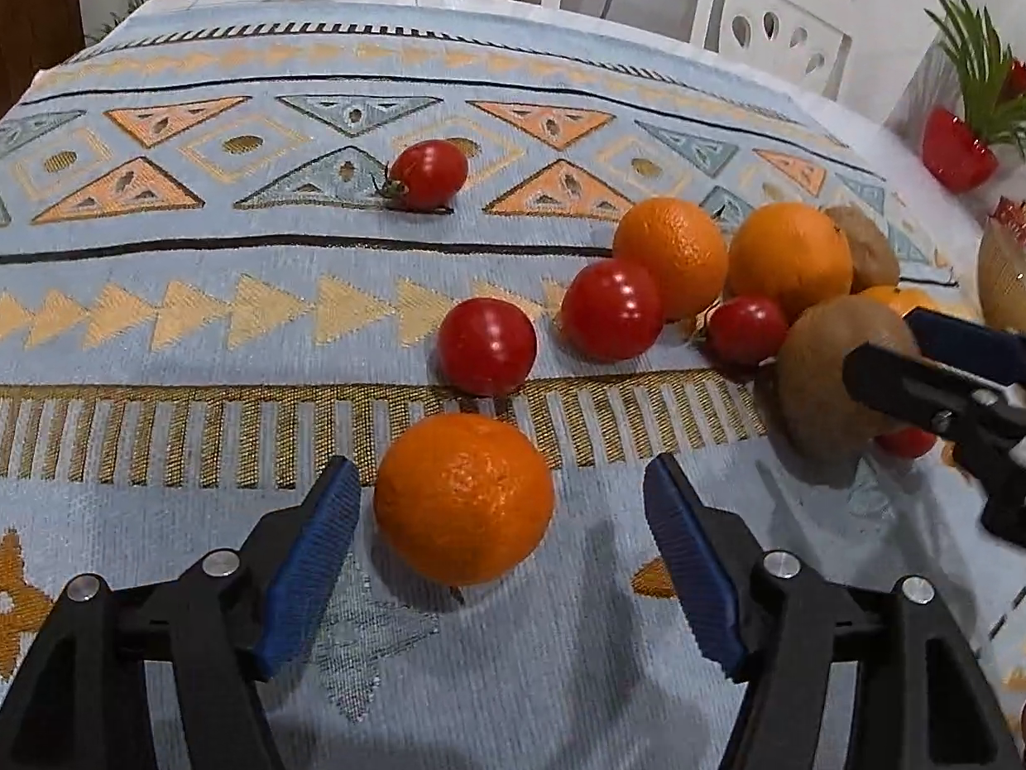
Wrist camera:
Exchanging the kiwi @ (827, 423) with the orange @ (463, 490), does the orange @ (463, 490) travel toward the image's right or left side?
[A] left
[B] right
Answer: [B]
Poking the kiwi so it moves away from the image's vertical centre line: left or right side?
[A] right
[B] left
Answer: [B]
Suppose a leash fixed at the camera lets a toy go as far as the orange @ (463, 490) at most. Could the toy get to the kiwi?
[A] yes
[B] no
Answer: [B]
